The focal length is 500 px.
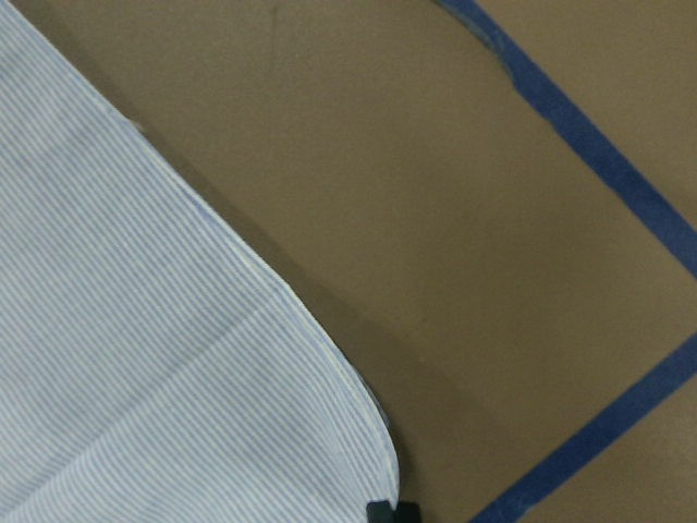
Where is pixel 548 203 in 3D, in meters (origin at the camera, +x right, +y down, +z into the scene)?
(0.064, -0.018, 0.164)

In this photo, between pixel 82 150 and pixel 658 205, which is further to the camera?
pixel 82 150

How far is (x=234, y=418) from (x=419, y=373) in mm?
66

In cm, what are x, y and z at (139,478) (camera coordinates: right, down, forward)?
(-7.3, 7.6, 17.5)

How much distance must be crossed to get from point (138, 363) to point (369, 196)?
0.330 ft

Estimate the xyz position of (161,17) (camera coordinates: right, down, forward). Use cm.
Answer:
(-6.6, -8.5, 17.6)

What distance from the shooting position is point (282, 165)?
17.3 cm

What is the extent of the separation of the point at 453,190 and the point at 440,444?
85mm

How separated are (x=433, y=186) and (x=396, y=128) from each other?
0.023 m

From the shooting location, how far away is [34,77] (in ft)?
0.594

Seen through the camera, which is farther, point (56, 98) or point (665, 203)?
point (56, 98)

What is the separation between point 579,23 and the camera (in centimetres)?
16.1

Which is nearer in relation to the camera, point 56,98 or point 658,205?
point 658,205

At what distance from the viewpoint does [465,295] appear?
16.7 centimetres

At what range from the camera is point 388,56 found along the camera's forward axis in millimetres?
168

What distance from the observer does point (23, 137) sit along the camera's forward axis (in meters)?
0.183

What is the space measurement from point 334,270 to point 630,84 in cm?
11.2

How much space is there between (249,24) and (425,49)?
0.061 meters

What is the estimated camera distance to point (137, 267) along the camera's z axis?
0.179 meters

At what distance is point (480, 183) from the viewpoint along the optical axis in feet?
0.544

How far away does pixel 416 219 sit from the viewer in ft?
0.553
